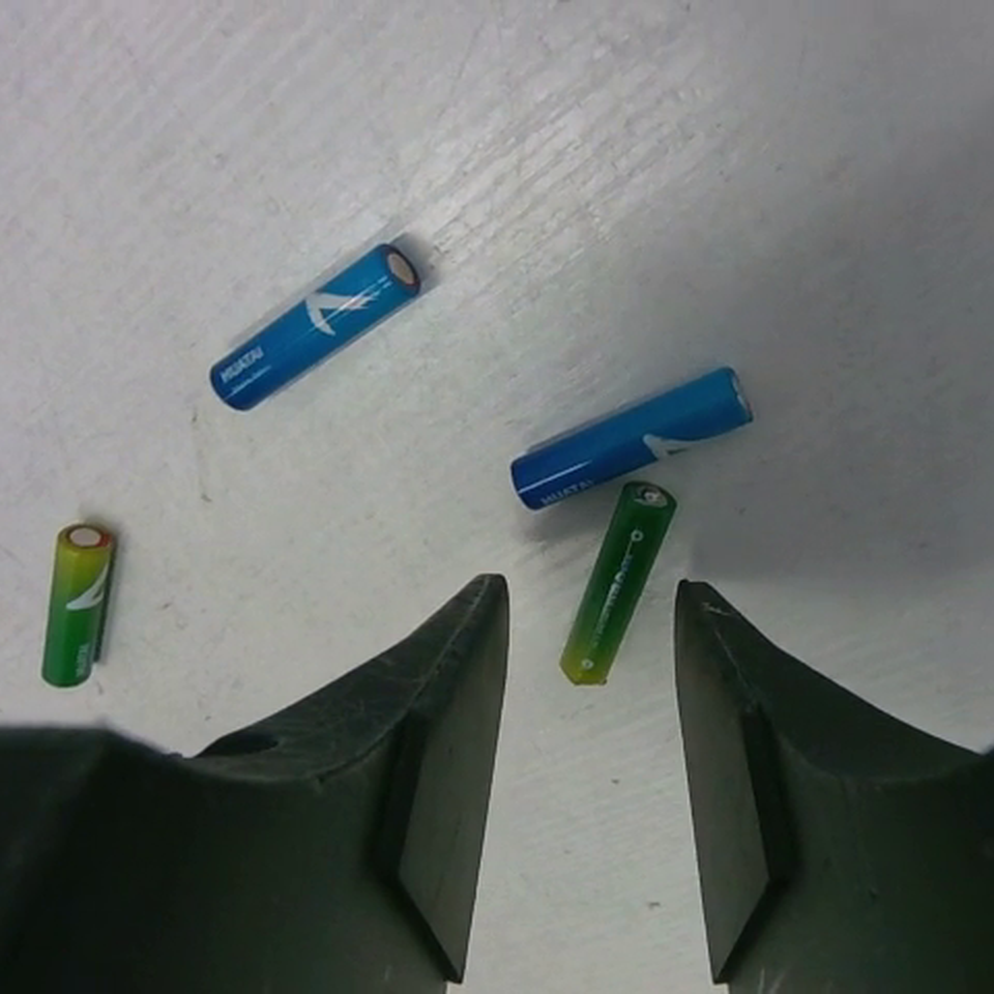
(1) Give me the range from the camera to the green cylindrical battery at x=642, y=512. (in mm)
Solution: About 144 mm.
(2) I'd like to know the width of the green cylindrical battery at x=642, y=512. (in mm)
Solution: About 10 mm.
